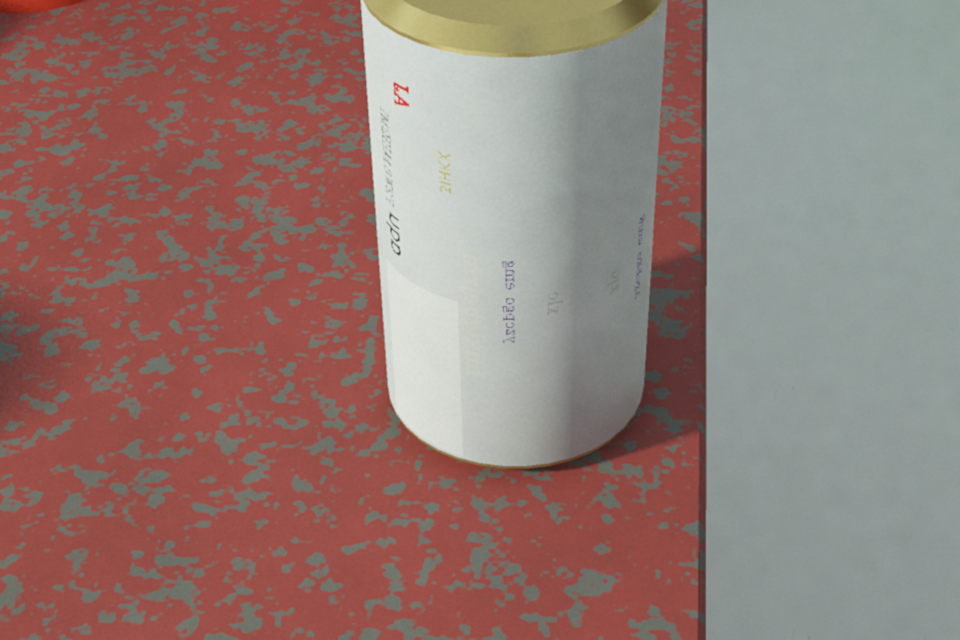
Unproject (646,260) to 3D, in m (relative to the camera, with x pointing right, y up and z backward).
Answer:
(0.039, 0.014, -0.374)

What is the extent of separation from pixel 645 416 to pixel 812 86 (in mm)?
1701

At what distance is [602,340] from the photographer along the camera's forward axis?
37.1 centimetres

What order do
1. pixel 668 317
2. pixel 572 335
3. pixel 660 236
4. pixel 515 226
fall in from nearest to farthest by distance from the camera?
pixel 515 226 < pixel 572 335 < pixel 668 317 < pixel 660 236

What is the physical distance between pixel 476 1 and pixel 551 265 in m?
0.061

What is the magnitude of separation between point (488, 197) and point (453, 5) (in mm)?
41

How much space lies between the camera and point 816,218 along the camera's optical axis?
1.802 meters

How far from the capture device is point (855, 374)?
1.588 metres

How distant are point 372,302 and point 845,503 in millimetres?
1078

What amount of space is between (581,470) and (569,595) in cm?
4.1

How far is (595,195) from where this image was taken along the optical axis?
0.343 meters

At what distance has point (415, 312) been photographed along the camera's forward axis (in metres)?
0.370

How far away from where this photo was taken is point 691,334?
0.433 m

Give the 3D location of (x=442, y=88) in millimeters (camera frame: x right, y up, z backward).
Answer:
(-8, 47, -326)

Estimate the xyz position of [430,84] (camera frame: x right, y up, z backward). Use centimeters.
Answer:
(-1.0, 4.8, -32.7)

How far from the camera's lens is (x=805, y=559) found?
4.574ft

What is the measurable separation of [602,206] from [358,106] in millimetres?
202

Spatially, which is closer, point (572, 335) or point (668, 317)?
point (572, 335)

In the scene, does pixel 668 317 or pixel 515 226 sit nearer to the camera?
pixel 515 226

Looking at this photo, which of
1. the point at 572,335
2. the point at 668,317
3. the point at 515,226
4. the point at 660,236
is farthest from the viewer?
the point at 660,236

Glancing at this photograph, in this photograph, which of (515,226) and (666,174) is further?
(666,174)

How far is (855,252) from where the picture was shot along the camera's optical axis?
1.750 metres

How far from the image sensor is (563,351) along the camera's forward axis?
36.6 cm
